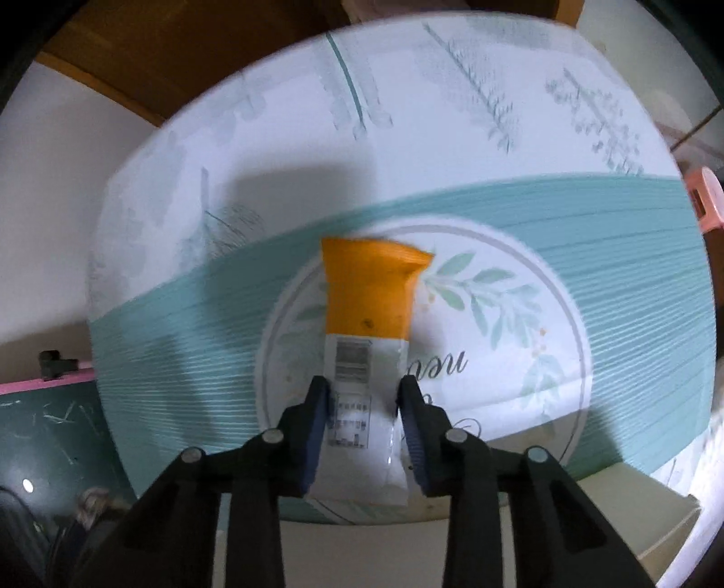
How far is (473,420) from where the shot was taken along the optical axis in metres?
0.123

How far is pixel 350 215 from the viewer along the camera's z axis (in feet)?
0.456

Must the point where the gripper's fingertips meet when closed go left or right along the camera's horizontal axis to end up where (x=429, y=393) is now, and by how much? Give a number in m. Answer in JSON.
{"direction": "right", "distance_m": 0.032}

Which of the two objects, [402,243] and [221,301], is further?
[221,301]

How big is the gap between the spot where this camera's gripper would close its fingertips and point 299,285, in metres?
0.063

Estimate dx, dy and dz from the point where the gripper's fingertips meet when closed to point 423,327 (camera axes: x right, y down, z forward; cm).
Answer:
(2.8, -2.9, 0.1)

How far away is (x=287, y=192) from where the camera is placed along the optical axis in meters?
0.148

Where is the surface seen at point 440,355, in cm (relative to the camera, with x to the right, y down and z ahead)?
(3.7, 2.1, 12.8)

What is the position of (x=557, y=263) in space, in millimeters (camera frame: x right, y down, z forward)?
(100, -25, 115)

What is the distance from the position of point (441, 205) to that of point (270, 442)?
5.02 inches

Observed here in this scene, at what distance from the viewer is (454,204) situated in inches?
5.01

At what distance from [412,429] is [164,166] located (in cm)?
28.2

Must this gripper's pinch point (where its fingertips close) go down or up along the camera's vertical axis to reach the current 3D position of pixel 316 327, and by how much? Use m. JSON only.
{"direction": "up", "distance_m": 0.028}

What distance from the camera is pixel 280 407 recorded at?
0.147 meters

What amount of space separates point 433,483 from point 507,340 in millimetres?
84

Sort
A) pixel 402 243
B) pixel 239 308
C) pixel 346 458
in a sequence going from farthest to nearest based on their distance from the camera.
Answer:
1. pixel 239 308
2. pixel 402 243
3. pixel 346 458

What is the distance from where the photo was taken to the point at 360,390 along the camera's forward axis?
0.376 feet

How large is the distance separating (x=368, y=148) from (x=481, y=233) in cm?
7.9

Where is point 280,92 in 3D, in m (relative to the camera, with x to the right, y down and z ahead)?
(-0.063, -0.166, 0.154)

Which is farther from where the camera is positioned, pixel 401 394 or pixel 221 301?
pixel 221 301

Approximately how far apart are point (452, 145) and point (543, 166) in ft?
0.178

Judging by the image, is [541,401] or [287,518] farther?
[287,518]

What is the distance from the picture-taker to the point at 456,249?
0.416 feet

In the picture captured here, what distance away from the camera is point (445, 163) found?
0.420 feet

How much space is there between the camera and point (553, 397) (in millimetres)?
114

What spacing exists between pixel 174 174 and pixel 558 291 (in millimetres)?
288

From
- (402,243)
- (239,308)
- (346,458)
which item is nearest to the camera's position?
(346,458)
